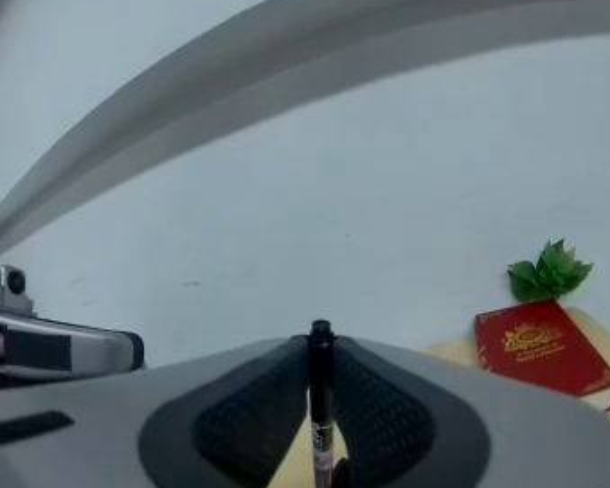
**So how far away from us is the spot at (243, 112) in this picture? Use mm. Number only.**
594

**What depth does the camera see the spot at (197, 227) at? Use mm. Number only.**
702

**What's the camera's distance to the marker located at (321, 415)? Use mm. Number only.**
125

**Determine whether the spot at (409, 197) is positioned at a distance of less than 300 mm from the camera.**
Nope

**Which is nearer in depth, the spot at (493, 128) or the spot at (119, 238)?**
spot at (493, 128)

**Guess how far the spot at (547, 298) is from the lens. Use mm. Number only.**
445

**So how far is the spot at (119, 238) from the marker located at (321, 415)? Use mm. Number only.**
932

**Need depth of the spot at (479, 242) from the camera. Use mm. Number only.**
505

